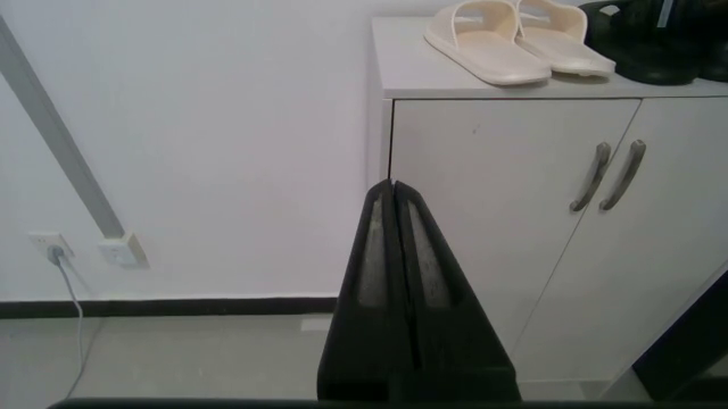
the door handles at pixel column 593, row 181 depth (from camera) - 0.337 metres
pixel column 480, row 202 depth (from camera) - 0.355 metres
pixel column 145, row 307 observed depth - 0.786 metres
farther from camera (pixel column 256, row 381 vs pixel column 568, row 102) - Pixel column 256, row 381
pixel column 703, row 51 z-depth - 0.313 metres
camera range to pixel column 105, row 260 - 0.706 metres
